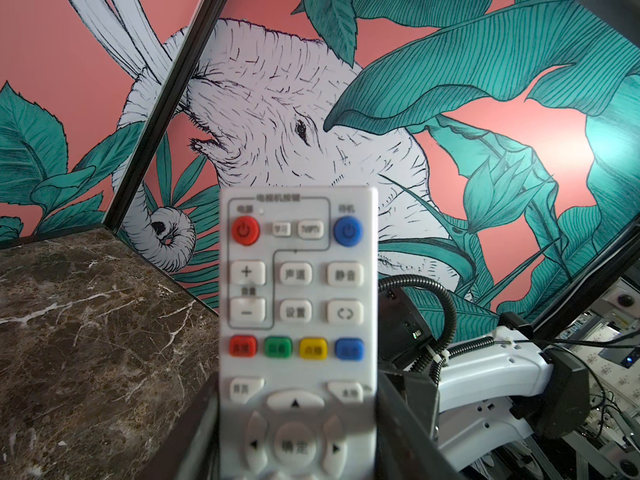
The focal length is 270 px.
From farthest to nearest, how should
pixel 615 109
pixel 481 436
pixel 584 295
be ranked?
pixel 584 295 > pixel 615 109 > pixel 481 436

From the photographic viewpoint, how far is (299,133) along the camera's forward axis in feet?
2.083

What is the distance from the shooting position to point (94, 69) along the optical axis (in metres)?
0.450

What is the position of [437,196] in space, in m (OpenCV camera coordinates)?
(0.263, -0.095, 0.639)

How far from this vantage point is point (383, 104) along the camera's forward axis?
60.4cm

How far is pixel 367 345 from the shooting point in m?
0.082

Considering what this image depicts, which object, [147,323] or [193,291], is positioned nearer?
[147,323]

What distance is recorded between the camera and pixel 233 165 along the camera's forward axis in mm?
664

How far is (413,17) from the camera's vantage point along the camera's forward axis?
563 millimetres

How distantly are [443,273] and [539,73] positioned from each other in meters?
0.426

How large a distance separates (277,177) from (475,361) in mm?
515

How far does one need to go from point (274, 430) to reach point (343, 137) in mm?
616

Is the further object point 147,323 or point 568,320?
point 568,320

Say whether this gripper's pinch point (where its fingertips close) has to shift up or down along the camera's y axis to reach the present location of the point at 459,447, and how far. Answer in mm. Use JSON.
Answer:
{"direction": "down", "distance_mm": 209}

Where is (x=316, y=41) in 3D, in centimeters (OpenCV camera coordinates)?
(-1.0, -41.5, 59.0)

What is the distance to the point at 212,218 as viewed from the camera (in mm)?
696

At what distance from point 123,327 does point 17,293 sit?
0.164m

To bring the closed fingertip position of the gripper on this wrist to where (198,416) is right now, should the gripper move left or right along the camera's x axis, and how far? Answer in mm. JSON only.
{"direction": "left", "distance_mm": 22}

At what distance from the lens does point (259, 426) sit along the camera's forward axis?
7.8 cm

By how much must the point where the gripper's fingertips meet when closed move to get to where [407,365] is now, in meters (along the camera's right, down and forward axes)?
(0.089, 0.061, 0.169)

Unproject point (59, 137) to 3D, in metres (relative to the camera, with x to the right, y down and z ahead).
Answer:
(-0.495, -0.182, 0.461)

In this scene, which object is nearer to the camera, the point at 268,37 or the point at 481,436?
the point at 481,436

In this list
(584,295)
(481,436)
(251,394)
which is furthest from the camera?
(584,295)

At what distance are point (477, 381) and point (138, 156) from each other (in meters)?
0.808

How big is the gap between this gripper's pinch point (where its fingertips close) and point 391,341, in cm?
18.1

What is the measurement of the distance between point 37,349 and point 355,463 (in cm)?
51.8

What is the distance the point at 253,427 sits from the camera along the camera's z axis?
0.078 meters
